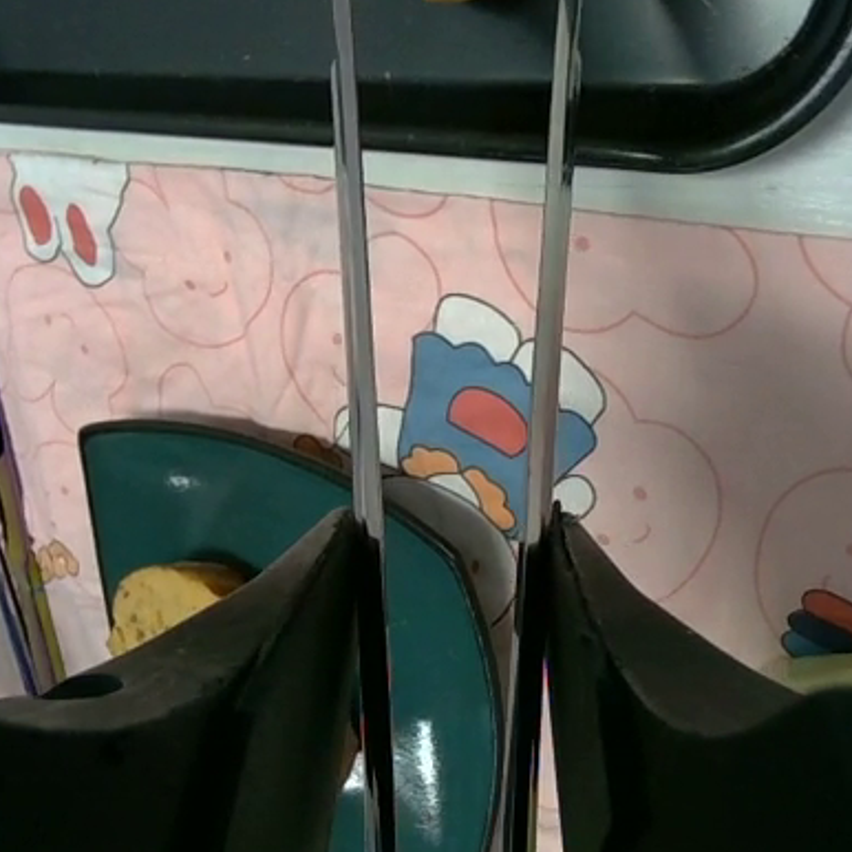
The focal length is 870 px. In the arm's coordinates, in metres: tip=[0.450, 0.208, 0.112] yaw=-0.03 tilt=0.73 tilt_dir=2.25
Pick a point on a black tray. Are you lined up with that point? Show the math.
Black tray: at (122, 12)
Where the gripper would land, going straight down: (648, 393)
Error right in the image ≈ -0.175 m
Error up in the image ≈ 0.097 m
Image right, in the arm's axes = (cos(yaw), sin(yaw)) = (cos(-0.03), sin(-0.03)) = (1.000, -0.030)
Image up, in the arm's axes = (-sin(yaw), cos(yaw)) = (0.030, 1.000)
Move = error right × image right + error up × image up = -0.175 × (1.000, -0.030) + 0.097 × (0.030, 1.000) = (-0.172, 0.102) m
Target = tip + move = (0.450, 0.208) + (-0.172, 0.102) = (0.278, 0.310) m
Length of the move = √((-0.172)² + 0.102²) = 0.200 m
Lined up (within 0.02 m)? 0.200 ≥ 0.02, so no
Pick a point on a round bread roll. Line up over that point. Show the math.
Round bread roll: at (155, 597)
Where the gripper would land, going straight down: (648, 393)
Error right in the image ≈ -0.167 m
Error up in the image ≈ -0.097 m
Image right, in the arm's axes = (cos(yaw), sin(yaw)) = (cos(-0.03), sin(-0.03)) = (1.000, -0.030)
Image up, in the arm's axes = (-sin(yaw), cos(yaw)) = (0.030, 1.000)
Move = error right × image right + error up × image up = -0.167 × (1.000, -0.030) + (-0.097) × (0.030, 1.000) = (-0.170, -0.092) m
Target = tip + move = (0.450, 0.208) + (-0.170, -0.092) = (0.280, 0.116) m
Length of the move = √((-0.170)² + (-0.092)²) = 0.193 m
Lined up before moving (within 0.02 m)? 0.193 ≥ 0.02, so no
